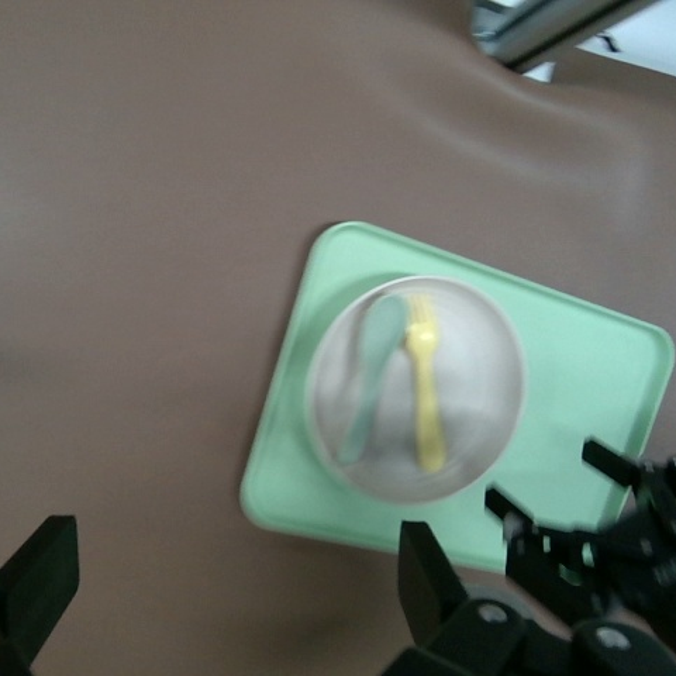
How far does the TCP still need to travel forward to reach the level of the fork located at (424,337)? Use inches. That'd be 11.6 in.
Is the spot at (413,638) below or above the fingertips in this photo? In the photo, the spot at (413,638) is below the fingertips.
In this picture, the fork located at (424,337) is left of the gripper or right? For the fork located at (424,337), it's right.
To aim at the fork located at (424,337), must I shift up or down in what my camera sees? Should be up.
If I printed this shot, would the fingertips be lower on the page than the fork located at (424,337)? Yes.
